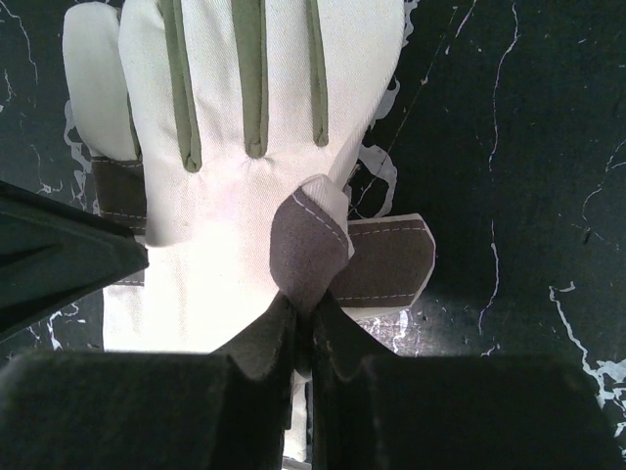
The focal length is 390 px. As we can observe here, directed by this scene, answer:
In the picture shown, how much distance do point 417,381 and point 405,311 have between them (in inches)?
6.48

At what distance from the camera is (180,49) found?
16.7 cm

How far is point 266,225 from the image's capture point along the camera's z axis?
0.179 meters

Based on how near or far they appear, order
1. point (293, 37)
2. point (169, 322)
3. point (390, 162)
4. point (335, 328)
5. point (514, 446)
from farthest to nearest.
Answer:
point (169, 322), point (390, 162), point (293, 37), point (335, 328), point (514, 446)

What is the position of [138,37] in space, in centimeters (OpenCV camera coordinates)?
(-7.9, -9.1, 17.1)

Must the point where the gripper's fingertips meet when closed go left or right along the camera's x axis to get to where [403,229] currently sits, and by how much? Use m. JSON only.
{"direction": "right", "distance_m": 0.041}

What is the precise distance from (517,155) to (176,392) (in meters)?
0.175

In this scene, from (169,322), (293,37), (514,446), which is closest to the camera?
(514,446)

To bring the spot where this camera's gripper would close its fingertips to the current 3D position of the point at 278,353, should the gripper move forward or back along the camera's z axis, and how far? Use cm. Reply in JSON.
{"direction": "back", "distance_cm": 7.1}

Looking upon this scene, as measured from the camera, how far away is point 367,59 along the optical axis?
14.8 centimetres

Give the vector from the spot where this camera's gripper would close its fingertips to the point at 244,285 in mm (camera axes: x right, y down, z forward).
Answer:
(-31, 3, 38)

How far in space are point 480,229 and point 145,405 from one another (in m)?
0.171

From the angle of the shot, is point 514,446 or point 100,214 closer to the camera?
point 514,446

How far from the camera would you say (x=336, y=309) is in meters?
0.109

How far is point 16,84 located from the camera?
0.229 m

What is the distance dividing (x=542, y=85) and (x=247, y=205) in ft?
0.449

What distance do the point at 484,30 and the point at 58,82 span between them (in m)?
0.230

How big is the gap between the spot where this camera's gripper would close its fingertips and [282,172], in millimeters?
56

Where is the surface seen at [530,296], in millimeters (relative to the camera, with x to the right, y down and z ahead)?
(99, 26, 174)

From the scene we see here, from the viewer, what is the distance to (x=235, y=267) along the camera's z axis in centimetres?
18.7

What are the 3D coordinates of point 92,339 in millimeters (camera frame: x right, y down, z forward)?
(-144, 65, 247)

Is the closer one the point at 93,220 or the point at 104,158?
the point at 93,220

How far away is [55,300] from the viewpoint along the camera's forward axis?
157 millimetres

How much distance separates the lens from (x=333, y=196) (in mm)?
111

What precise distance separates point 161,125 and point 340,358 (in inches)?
5.99

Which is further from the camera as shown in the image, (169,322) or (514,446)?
(169,322)

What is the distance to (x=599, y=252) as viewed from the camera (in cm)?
16.4
